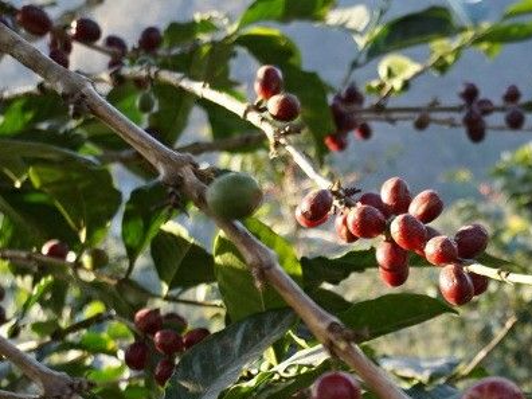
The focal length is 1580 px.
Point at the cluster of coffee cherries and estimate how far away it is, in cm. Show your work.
Location: (405, 235)
Endpoints: (308, 194), (488, 278)
Apparent size = sqrt((488 - 308)^2 + (278 - 194)^2) = 199 px
Actual size ≈ 6.5 cm
Depth = focal length * actual size / apparent size = 1580 * 6.5 / 199 = 51.6 cm
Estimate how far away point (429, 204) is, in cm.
53.3
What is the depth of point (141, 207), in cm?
68.8
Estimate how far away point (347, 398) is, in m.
0.409
